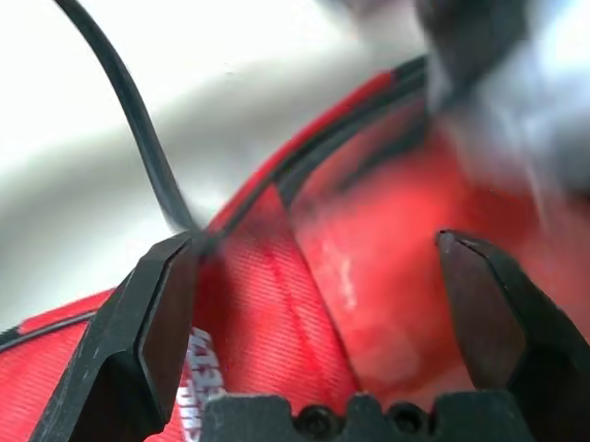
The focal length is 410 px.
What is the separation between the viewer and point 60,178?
0.494 ft

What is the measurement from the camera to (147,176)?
146 millimetres

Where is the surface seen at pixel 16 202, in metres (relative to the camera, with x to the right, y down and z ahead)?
(-0.106, -0.007, 0.150)

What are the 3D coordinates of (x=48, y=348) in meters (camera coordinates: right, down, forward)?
(-0.075, 0.039, 0.120)

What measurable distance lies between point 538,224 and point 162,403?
0.12 metres

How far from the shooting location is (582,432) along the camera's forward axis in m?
0.07

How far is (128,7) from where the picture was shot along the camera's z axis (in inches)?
6.46

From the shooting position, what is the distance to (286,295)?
11.9cm

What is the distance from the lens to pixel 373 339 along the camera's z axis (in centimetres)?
11.9

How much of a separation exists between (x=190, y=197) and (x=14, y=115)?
8.5 cm

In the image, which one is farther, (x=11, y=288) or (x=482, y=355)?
(x=11, y=288)

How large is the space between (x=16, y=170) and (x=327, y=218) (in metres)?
0.12

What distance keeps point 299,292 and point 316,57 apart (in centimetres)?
8.6

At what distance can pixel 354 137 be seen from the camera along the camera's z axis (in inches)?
5.12

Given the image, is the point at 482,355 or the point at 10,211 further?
the point at 10,211

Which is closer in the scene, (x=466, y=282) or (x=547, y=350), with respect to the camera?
(x=547, y=350)

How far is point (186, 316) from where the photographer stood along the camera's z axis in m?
0.10
